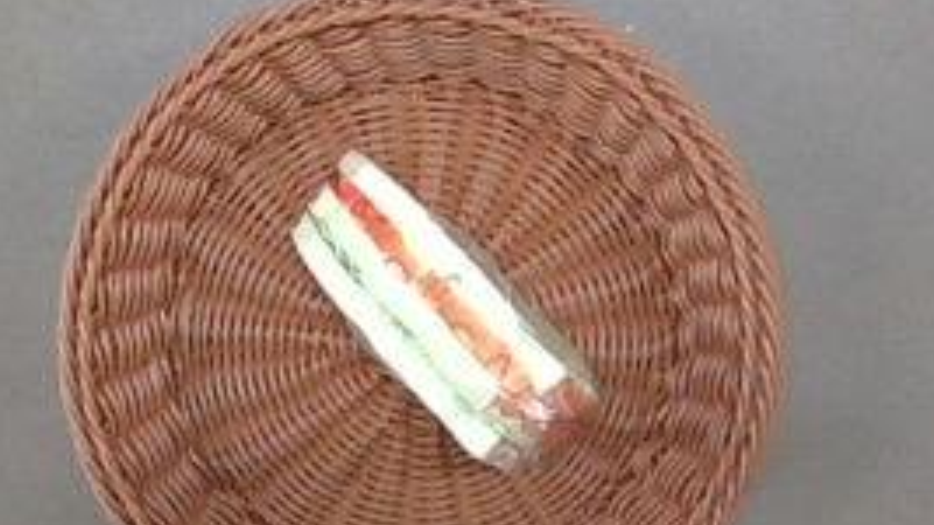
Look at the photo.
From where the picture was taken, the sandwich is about 0.501 meters away.
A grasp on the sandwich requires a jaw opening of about 0.052 meters.
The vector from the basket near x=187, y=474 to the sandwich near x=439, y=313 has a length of 0.156 meters.
